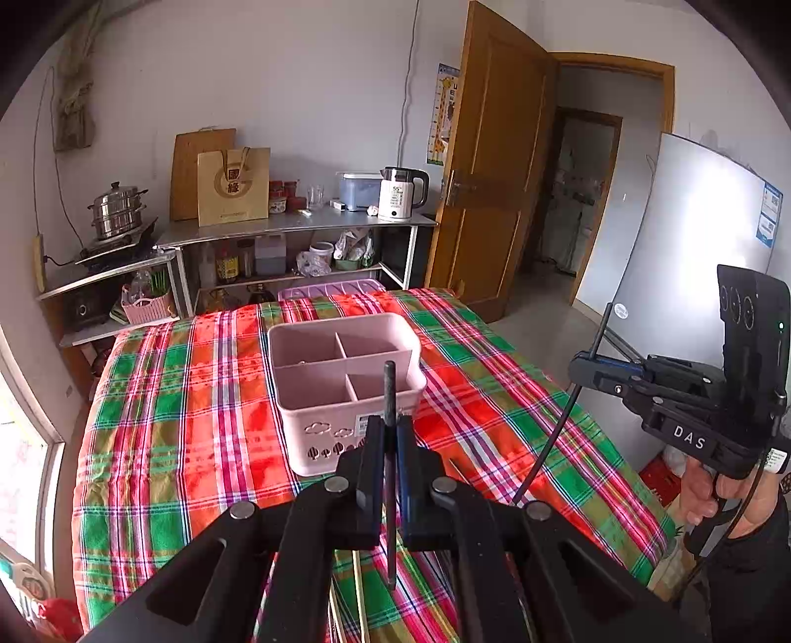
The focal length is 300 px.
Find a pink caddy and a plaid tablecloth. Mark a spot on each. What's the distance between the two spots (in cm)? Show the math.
Pink caddy: pixel (341, 386), depth ≈ 31.6 cm
Plaid tablecloth: pixel (197, 421), depth ≈ 34.1 cm
Gap across the image ≈ 21.8 cm
Depth gap = 34.1 - 31.6 = 2.5 cm
Straight-line distance = √(gap across the image² + depth gap²) = √(21.8² + 2.5²) = 21.9 cm
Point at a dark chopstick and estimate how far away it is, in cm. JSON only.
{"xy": [390, 390], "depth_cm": 12.4}
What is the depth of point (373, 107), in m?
1.24
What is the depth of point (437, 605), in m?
0.21
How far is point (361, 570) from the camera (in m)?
0.23
